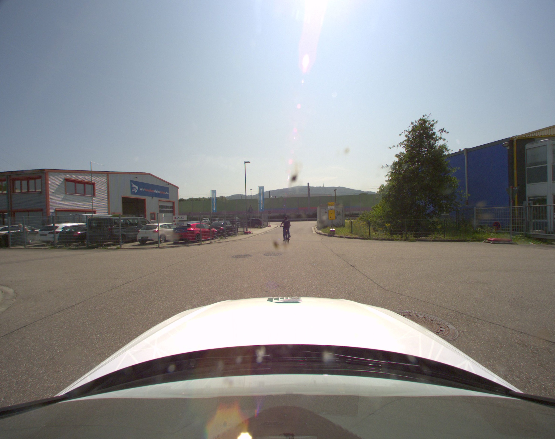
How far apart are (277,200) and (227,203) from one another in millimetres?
15797

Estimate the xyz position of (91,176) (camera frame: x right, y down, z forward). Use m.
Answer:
(-22.59, -4.93, 24.77)

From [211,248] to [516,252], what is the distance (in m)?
13.4

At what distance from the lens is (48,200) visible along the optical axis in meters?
20.7

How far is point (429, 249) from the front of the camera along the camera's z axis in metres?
9.42

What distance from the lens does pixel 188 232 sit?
14.0 metres

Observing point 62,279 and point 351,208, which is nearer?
point 62,279

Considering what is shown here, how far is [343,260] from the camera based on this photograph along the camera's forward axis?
7.30m

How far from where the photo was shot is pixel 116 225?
1306 cm

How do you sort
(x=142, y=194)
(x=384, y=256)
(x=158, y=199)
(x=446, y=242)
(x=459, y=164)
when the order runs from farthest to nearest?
(x=158, y=199), (x=142, y=194), (x=459, y=164), (x=446, y=242), (x=384, y=256)

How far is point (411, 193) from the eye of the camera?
17582 millimetres

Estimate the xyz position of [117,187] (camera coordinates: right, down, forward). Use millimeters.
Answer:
(-22055, -4104, 27871)

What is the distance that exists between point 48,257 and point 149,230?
502cm

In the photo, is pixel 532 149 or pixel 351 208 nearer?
pixel 532 149

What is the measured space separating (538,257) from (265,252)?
9.98 meters

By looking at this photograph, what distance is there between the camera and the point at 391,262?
691 centimetres

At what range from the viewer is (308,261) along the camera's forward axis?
730cm

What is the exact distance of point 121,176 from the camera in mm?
28629

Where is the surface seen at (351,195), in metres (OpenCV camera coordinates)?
(19.62, -6.29, 58.42)

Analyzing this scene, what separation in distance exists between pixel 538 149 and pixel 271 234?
64.8 feet

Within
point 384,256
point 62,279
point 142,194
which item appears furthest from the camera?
point 142,194

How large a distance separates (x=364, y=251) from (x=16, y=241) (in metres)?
23.4

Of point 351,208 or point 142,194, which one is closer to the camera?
point 142,194
